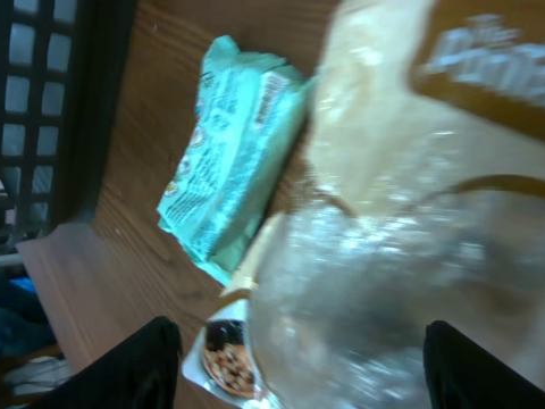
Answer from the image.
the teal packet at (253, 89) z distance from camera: 19.0 centimeters
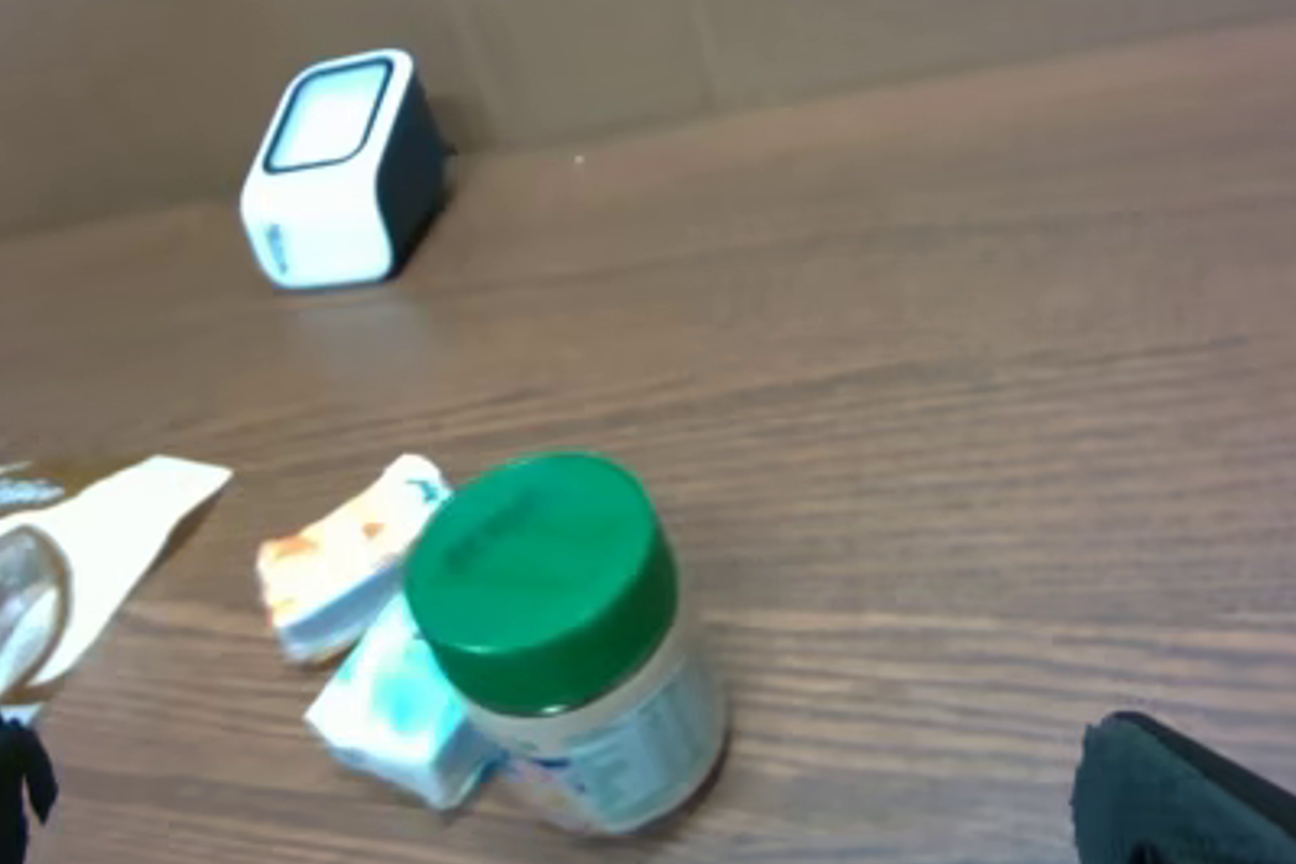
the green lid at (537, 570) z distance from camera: 25.1 centimeters
